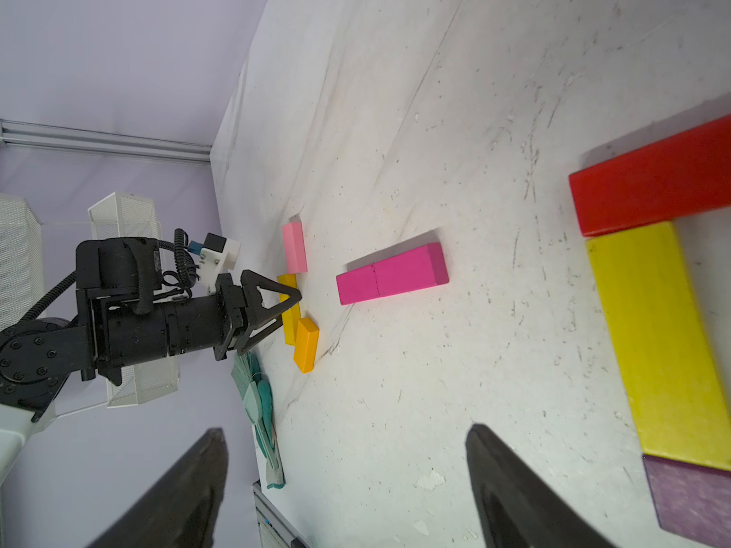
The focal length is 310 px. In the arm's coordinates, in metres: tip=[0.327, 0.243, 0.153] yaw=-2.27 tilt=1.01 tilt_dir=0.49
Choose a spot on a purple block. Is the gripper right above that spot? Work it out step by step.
Purple block: pixel (703, 514)
Going straight down, the gripper lands at: (550, 345)
Gap right in the picture: about 0.062 m
Gap up in the picture: about -0.042 m
Picture right, in the arm's axes = (cos(yaw), sin(yaw)) = (cos(-2.27), sin(-2.27)) = (-0.644, -0.765)
Picture up, in the arm's axes = (-sin(yaw), cos(yaw)) = (0.765, -0.644)
Move = gap right * picture right + gap up * picture up = 0.062 * (-0.644, -0.765) + (-0.042) * (0.765, -0.644) = (-0.072, -0.020) m
Target = tip + move = (0.327, 0.243) + (-0.072, -0.020) = (0.255, 0.223) m
Distance to move = sqrt((-0.072)^2 + (-0.020)^2) = 0.075 m
Lined up (within 0.02 m)? 0.075 >= 0.02, so no
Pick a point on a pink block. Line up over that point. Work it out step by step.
Pink block: pixel (292, 231)
Going straight down, the gripper lands at: (550, 345)
Gap right in the picture: about -0.287 m
Gap up in the picture: about 0.052 m
Picture right, in the arm's axes = (cos(yaw), sin(yaw)) = (cos(-2.27), sin(-2.27)) = (-0.644, -0.765)
Picture up, in the arm's axes = (-sin(yaw), cos(yaw)) = (0.765, -0.644)
Move = gap right * picture right + gap up * picture up = -0.287 * (-0.644, -0.765) + 0.052 * (0.765, -0.644) = (0.225, 0.186) m
Target = tip + move = (0.327, 0.243) + (0.225, 0.186) = (0.552, 0.429) m
Distance to move = sqrt(0.225^2 + 0.186^2) = 0.292 m
Lined up before the move (within 0.02 m)? 0.292 >= 0.02, so no
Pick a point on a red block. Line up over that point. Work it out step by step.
Red block: pixel (648, 192)
Going straight down, the gripper lands at: (550, 345)
Gap right in the picture: about 0.036 m
Gap up in the picture: about 0.076 m
Picture right, in the arm's axes = (cos(yaw), sin(yaw)) = (cos(-2.27), sin(-2.27)) = (-0.644, -0.765)
Picture up, in the arm's axes = (-sin(yaw), cos(yaw)) = (0.765, -0.644)
Move = gap right * picture right + gap up * picture up = 0.036 * (-0.644, -0.765) + 0.076 * (0.765, -0.644) = (0.035, -0.076) m
Target = tip + move = (0.327, 0.243) + (0.035, -0.076) = (0.362, 0.167) m
Distance to move = sqrt(0.035^2 + (-0.076)^2) = 0.084 m
Lined up before the move (within 0.02 m)? 0.084 >= 0.02, so no
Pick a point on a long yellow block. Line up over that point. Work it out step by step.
Long yellow block: pixel (289, 280)
Going straight down, the gripper lands at: (550, 345)
Gap right in the picture: about -0.314 m
Gap up in the picture: about -0.012 m (measured parallel to the ground, though from here the point appears above the landing spot)
Picture right, in the arm's axes = (cos(yaw), sin(yaw)) = (cos(-2.27), sin(-2.27)) = (-0.644, -0.765)
Picture up, in the arm's axes = (-sin(yaw), cos(yaw)) = (0.765, -0.644)
Move = gap right * picture right + gap up * picture up = -0.314 * (-0.644, -0.765) + (-0.012) * (0.765, -0.644) = (0.193, 0.248) m
Target = tip + move = (0.327, 0.243) + (0.193, 0.248) = (0.520, 0.491) m
Distance to move = sqrt(0.193^2 + 0.248^2) = 0.314 m
Lined up before the move (within 0.02 m)? 0.314 >= 0.02, so no
